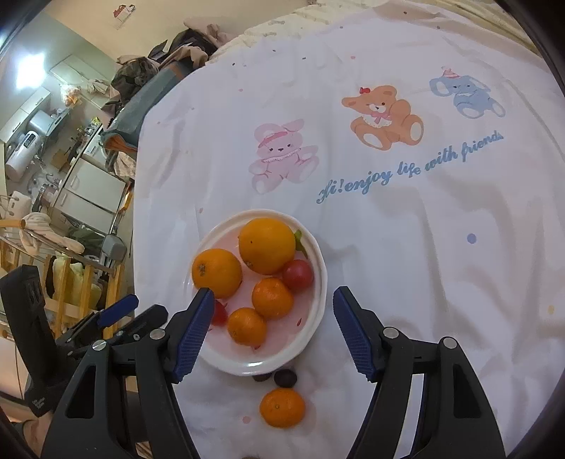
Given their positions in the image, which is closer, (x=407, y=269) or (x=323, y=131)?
(x=407, y=269)

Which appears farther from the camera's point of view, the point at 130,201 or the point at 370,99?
the point at 130,201

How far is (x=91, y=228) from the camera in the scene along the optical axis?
1697 mm

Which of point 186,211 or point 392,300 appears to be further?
point 186,211

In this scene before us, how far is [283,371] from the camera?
0.634ft

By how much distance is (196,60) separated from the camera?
2.079 ft

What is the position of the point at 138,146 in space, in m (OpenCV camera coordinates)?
(-0.341, -0.222, 0.438)

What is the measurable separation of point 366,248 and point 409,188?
0.082 m

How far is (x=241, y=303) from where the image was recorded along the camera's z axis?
259mm

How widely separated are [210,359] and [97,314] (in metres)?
0.140

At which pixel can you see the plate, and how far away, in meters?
[320,293], 0.198 meters

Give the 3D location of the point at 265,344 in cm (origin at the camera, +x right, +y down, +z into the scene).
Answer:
(-1.0, 12.0, 21.7)

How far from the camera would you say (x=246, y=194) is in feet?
1.035

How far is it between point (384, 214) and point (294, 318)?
0.464 ft

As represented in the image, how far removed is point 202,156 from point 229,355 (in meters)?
0.365

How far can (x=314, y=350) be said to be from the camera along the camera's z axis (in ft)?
0.625

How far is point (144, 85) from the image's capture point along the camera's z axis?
0.496 metres

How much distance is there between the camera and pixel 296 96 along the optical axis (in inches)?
13.67
